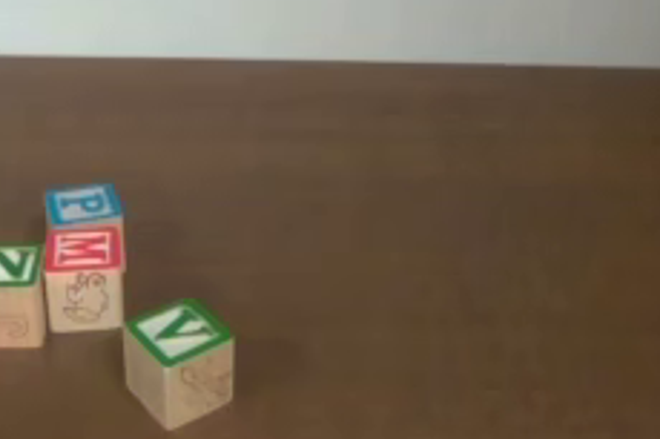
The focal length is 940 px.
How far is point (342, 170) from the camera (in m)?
0.500
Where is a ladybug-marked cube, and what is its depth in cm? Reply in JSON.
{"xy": [176, 342], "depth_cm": 32.9}
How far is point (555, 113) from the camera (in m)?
0.562
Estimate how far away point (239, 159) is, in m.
0.508
